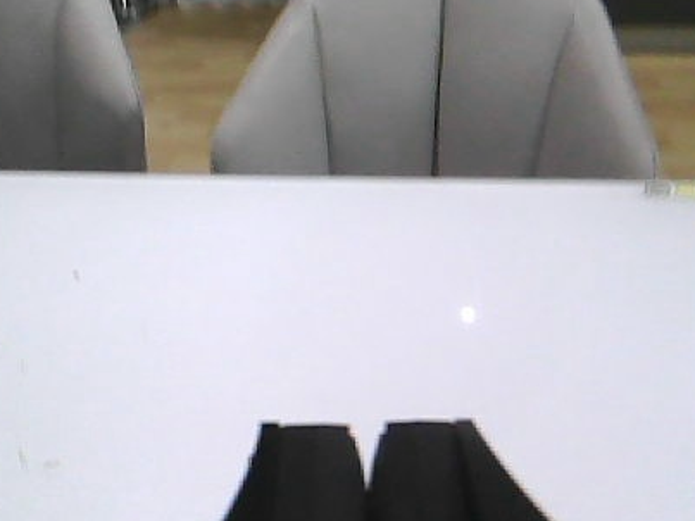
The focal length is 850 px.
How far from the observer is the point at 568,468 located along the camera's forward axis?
52.5 centimetres

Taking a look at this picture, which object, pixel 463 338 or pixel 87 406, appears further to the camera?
pixel 463 338

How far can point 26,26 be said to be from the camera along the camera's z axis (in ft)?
3.649

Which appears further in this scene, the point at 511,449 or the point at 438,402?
the point at 438,402

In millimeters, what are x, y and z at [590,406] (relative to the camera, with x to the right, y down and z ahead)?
(163, 98, 572)

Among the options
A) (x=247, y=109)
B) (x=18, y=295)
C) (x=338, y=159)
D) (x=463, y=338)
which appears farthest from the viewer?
(x=338, y=159)

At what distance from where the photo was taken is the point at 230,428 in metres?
0.561

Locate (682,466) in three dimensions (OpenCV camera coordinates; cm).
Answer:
(20.6, 12.7, 52.5)

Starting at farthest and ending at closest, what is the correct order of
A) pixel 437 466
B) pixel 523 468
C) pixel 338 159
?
pixel 338 159 > pixel 523 468 > pixel 437 466

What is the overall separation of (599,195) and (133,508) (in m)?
0.522

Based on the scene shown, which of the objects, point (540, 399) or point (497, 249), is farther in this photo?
point (497, 249)

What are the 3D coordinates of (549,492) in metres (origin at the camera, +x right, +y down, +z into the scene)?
(0.121, 0.139, 0.510)

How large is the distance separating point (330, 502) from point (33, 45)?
3.724 feet

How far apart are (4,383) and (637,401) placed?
17.27 inches

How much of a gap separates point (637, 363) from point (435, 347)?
14.3 cm

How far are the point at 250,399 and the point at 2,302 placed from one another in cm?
24.3

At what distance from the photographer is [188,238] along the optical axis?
76.3cm

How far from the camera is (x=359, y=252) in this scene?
0.737 metres

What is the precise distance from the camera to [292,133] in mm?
973

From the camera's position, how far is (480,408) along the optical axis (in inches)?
22.45

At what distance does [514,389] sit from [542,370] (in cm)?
3.0

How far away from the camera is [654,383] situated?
0.588m

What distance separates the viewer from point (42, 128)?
114.8 centimetres
